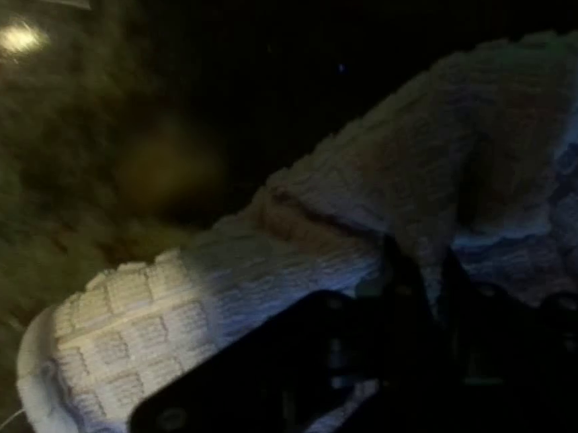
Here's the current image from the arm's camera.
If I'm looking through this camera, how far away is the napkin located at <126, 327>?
In camera coordinates, the napkin located at <126, 327> has a depth of 16.2 cm.
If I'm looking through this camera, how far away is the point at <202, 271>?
In camera coordinates, the point at <202, 271> has a depth of 16.3 cm.
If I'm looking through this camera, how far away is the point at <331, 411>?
In camera coordinates, the point at <331, 411> has a depth of 12.2 cm.
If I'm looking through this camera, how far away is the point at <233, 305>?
In camera coordinates, the point at <233, 305> has a depth of 16.0 cm.
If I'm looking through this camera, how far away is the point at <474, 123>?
In camera coordinates, the point at <474, 123> has a depth of 15.1 cm.
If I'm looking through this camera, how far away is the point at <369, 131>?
In camera coordinates, the point at <369, 131> has a depth of 15.4 cm.
